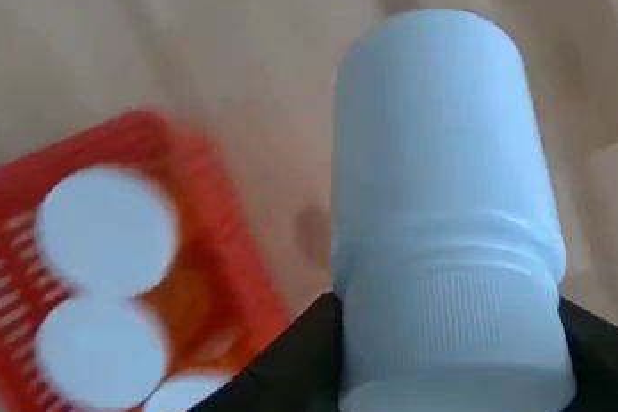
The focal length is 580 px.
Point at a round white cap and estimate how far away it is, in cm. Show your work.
Location: (105, 218)
Endpoints: (38, 212), (176, 247)
Apparent size = sqrt((176 - 38)^2 + (247 - 212)^2) = 142 px
Physical size: about 4.7 cm
Distance = focal length * physical size / apparent size = 580 * 4.7 / 142 = 19.2 cm
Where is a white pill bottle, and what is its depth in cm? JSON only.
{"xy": [449, 250], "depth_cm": 8.3}
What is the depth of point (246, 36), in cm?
24.1
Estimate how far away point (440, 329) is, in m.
0.078
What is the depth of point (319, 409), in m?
0.073
